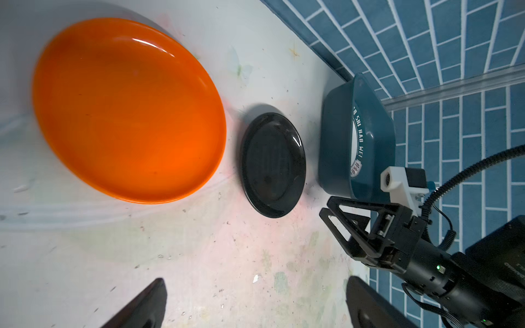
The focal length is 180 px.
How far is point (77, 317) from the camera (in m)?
0.15
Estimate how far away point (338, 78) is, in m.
0.46
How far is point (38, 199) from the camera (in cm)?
13.6
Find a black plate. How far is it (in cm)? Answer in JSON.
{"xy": [272, 149], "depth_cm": 29.3}
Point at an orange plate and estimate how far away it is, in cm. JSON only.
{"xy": [130, 112], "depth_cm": 17.0}
